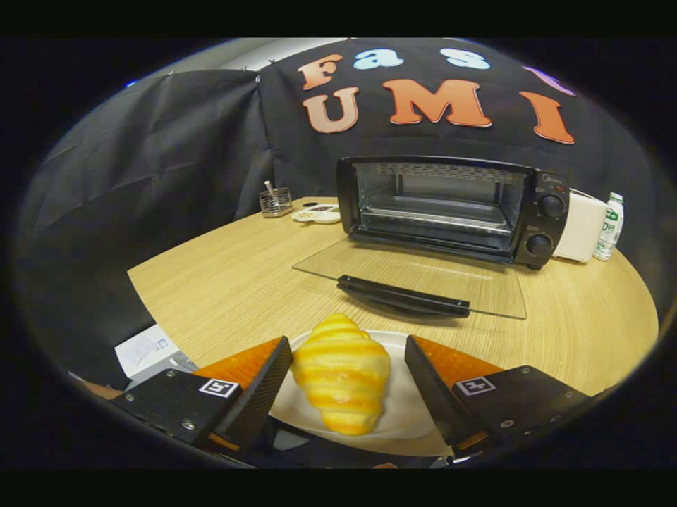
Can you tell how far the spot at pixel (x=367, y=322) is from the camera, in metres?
0.250 metres
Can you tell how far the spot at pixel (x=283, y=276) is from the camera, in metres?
0.371 metres
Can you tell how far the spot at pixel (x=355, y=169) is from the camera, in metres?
0.367 metres
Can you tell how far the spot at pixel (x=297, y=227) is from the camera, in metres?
0.622 metres
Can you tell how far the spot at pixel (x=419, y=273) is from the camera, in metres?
0.328 metres
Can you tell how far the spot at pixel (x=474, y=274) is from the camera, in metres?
0.302 metres
